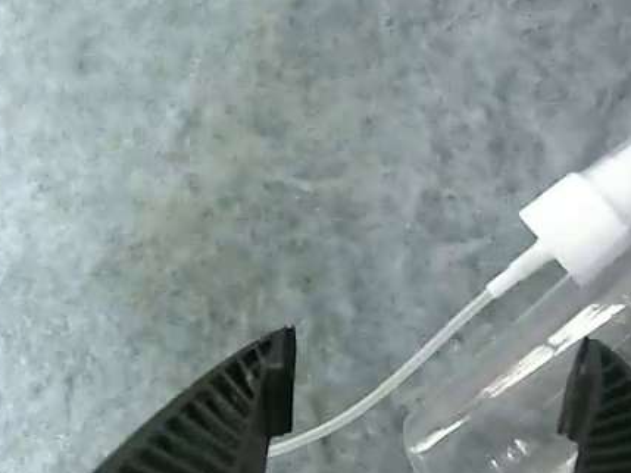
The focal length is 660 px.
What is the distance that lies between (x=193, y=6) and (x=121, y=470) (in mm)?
225

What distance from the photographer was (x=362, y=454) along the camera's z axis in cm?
19.1

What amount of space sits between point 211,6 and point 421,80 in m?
0.11

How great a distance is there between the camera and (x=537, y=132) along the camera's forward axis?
0.612 ft

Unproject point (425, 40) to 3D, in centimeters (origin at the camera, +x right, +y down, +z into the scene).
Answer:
(3.6, -6.4, 21.4)

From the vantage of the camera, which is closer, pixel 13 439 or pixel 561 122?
pixel 561 122

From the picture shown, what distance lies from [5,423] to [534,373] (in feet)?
0.75

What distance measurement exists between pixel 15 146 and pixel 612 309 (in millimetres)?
285

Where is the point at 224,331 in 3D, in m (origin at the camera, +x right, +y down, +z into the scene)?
(-0.031, 0.033, 0.232)

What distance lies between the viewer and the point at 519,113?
191 mm

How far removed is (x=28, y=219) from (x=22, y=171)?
27 mm

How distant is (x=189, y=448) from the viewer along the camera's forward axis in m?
0.10

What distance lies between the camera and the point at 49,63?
13.11 inches

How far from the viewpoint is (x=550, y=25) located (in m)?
0.19

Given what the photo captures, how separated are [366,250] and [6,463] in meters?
0.19

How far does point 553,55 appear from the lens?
0.621ft

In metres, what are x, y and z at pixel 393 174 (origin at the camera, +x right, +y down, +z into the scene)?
(0.025, -0.020, 0.209)

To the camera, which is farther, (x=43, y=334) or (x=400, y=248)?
(x=43, y=334)

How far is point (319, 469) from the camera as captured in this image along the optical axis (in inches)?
7.78

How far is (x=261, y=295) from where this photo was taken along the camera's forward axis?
226 millimetres
